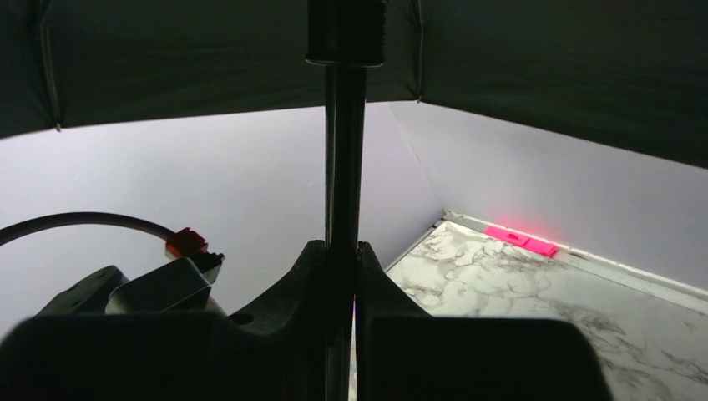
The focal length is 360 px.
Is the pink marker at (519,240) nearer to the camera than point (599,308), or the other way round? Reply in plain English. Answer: Of point (599,308) and the pink marker at (519,240), the shallower in depth is point (599,308).
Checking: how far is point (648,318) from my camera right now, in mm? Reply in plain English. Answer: The range from the camera to point (648,318) is 466 millimetres.
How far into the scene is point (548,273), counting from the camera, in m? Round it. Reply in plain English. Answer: The distance between the lens and point (548,273) is 0.60 metres.
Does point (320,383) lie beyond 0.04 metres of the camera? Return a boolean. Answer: true
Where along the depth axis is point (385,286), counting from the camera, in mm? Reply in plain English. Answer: The camera is separated from point (385,286) by 93 millimetres.
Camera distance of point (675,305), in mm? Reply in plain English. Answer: From the viewpoint of this photo, point (675,305) is 463 millimetres away.
